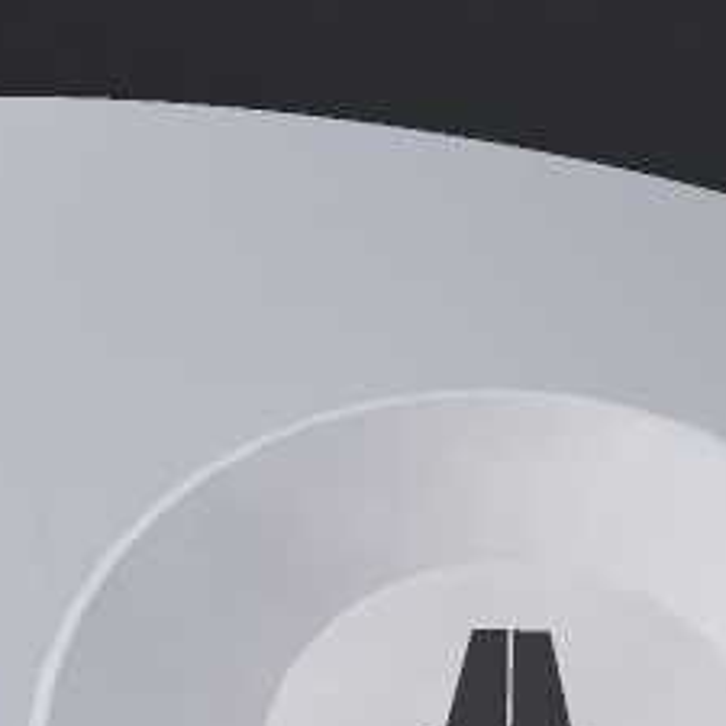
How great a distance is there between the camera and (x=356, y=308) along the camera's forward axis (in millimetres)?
283

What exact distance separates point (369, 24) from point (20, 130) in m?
0.274

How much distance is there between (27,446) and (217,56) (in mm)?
553

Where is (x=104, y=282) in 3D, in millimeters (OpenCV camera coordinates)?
(-92, -31, 307)

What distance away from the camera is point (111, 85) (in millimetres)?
770

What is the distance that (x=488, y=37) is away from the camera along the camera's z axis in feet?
1.952

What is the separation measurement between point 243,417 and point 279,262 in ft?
0.304

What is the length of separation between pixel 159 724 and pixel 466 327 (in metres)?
0.165

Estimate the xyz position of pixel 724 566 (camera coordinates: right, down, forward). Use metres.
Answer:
(0.076, 0.041, 0.169)

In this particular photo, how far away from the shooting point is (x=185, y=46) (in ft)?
2.343

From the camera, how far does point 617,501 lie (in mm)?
185

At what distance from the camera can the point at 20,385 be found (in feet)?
0.832

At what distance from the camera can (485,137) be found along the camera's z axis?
0.635 m

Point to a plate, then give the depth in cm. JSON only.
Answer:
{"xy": [656, 656], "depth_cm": 15.8}

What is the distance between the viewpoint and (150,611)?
0.508 feet
